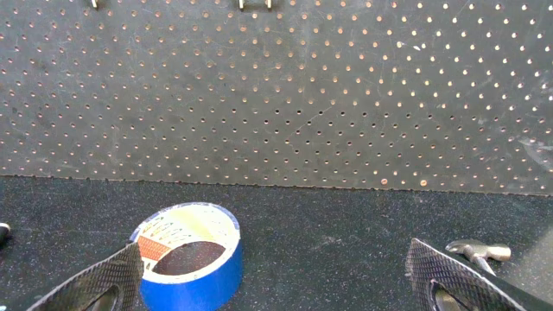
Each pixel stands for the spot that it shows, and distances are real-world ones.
dist the spot at <305, 46> to the spot at <199, 20>:
12 centimeters
depth at the spot at <249, 64>:
31 centimeters
farther from camera (the spot at <416, 246> vs the spot at <291, 148>):
the spot at <291, 148>
sensor-to-spot at <137, 59> distance:
32 centimeters
the spot at <154, 257> depth:
27 centimeters
the spot at <199, 20> depth:
30 centimeters
